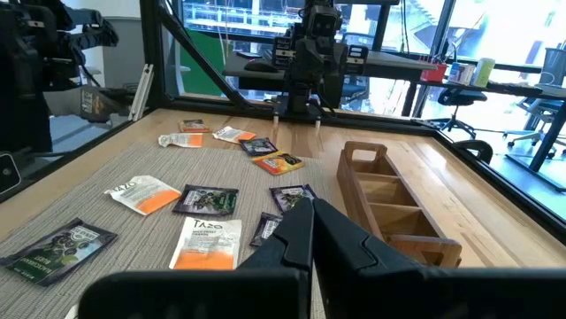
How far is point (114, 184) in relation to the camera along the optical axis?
1.310ft

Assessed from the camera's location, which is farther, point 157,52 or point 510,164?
point 510,164

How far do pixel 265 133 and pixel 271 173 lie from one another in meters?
0.188

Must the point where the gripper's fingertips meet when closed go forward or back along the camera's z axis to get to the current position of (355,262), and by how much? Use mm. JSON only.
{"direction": "back", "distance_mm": 48}

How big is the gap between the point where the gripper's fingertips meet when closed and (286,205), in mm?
293

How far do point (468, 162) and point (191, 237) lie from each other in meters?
0.573

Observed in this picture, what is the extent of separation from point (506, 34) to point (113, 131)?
415.7 cm

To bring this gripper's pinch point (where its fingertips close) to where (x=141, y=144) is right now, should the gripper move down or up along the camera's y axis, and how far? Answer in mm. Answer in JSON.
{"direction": "up", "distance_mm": 47}

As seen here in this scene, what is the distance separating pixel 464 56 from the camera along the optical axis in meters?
3.378

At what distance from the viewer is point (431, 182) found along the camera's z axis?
1.681 feet

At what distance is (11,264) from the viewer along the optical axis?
262 millimetres

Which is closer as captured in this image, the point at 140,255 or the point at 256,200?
the point at 140,255

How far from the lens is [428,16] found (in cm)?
324.4

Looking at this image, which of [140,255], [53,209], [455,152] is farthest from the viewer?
[455,152]

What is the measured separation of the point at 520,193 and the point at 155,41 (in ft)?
2.597

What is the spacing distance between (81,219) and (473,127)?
172.67 inches

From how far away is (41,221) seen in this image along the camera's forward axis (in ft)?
1.045

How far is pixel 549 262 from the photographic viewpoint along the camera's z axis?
0.353 meters

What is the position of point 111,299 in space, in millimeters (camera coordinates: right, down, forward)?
(-22, 17, 34)

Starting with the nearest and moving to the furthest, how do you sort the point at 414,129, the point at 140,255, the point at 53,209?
the point at 140,255
the point at 53,209
the point at 414,129

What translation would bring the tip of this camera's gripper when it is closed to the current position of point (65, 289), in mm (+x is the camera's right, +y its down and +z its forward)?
(-205, 94, 138)

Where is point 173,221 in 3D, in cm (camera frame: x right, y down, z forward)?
(-13.9, 7.3, 34.4)

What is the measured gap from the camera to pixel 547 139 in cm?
281.9

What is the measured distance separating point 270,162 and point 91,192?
26.6 cm

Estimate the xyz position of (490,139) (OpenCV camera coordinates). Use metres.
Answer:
(2.571, -0.266, 3.639)

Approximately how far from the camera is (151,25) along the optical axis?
640mm

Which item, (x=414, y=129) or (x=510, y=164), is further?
(x=510, y=164)
